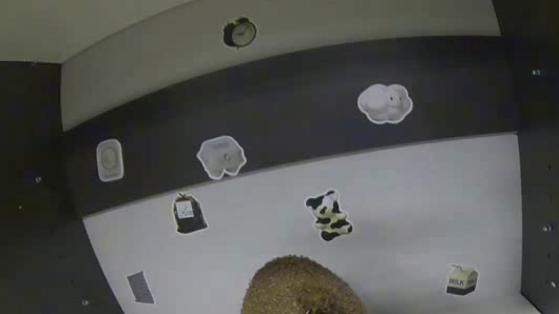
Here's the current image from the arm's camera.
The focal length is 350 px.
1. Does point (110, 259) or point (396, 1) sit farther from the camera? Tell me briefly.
Point (110, 259).
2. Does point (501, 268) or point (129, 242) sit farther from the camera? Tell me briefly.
Point (129, 242).
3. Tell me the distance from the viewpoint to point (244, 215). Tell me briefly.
Approximately 0.338 m.
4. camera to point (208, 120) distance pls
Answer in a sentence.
Its depth is about 0.335 m.
